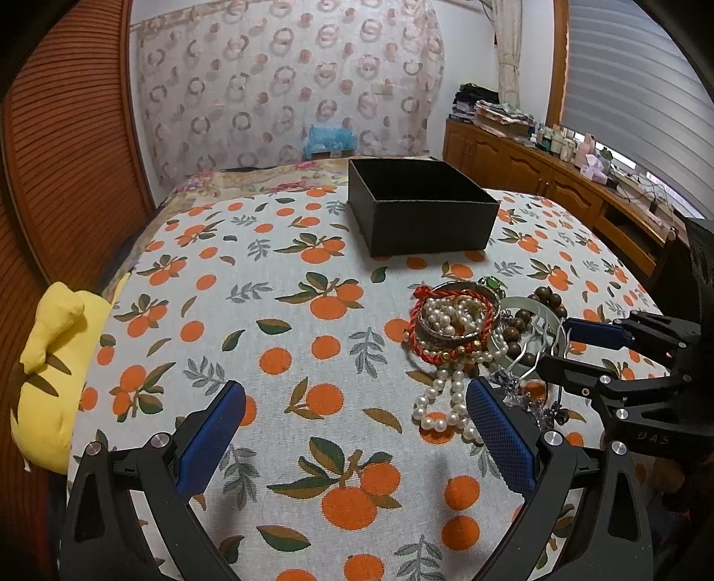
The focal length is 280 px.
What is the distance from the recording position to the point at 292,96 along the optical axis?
1.52 metres

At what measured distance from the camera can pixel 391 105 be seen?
1.69 metres

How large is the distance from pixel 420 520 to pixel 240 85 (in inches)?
87.40

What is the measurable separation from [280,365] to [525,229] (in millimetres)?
346

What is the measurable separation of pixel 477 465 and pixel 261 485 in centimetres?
11.8

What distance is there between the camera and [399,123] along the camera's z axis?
1.79 metres

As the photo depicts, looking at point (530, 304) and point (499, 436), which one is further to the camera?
point (530, 304)

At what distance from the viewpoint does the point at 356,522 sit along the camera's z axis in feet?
0.34

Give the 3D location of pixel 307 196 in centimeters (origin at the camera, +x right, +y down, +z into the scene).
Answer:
(-6.4, -14.2, 33.9)

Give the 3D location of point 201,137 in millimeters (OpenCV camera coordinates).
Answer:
(-1148, -1229, 1509)

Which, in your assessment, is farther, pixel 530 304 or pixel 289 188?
pixel 289 188

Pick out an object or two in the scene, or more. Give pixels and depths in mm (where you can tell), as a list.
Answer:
- open black box (420,208): 218 mm
- red cord bracelet (451,313)
- pearl necklace (446,405)
- wooden sideboard (558,188): 1069 mm
- yellow plush toy (49,358)

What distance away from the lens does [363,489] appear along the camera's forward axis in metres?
0.12

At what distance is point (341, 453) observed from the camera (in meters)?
0.13

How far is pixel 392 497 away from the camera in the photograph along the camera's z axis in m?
0.12

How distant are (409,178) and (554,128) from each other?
6.327 feet

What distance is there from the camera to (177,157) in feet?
5.06
